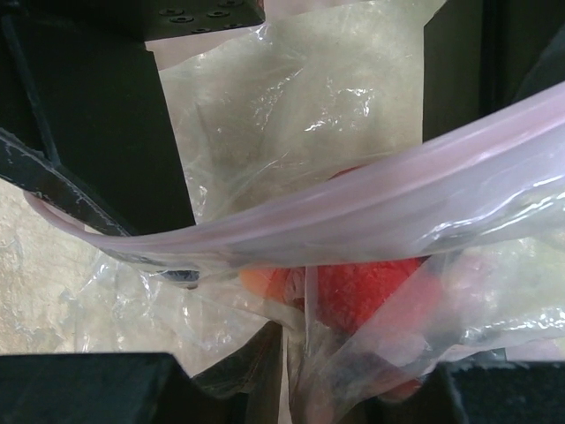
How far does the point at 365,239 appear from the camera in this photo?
0.07 m

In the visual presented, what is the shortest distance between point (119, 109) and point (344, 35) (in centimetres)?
10.6

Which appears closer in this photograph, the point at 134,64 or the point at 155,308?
the point at 134,64

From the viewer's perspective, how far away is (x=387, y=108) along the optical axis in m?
0.16

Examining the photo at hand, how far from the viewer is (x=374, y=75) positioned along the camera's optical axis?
0.16 meters

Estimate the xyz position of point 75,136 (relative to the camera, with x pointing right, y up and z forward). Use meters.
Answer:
(-0.041, 0.015, 0.079)

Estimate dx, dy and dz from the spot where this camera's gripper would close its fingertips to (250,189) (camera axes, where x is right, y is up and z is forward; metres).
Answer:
(-0.023, 0.048, 0.026)

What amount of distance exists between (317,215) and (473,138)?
2.7cm

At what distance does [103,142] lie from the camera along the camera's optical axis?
0.287ft

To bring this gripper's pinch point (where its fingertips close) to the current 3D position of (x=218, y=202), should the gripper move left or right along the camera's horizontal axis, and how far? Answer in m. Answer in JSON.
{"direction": "left", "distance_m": 0.038}

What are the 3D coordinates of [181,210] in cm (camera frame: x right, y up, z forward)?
(-3.0, 0.0, 11.8)

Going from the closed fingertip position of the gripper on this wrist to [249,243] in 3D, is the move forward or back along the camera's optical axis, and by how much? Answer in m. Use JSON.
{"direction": "back", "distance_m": 0.072}

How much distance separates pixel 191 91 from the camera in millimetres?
169

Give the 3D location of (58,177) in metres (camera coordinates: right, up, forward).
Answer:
(-0.042, 0.007, 0.075)

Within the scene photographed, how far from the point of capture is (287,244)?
7.3 centimetres

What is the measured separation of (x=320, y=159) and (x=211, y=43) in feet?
0.22

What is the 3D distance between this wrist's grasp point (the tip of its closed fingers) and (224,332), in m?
0.05

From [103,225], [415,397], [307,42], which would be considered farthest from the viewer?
[307,42]

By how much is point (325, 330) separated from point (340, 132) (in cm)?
9.4

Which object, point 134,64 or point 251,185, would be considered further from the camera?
point 251,185

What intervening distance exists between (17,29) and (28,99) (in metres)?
0.01

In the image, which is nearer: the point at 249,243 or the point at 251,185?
the point at 249,243

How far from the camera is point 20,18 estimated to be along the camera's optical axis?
0.231 ft

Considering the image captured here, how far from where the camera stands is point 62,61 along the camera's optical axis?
0.08 meters

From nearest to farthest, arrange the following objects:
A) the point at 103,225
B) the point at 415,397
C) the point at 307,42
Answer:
the point at 415,397 < the point at 103,225 < the point at 307,42

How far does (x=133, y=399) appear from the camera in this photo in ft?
0.10

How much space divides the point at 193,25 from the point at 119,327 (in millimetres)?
141
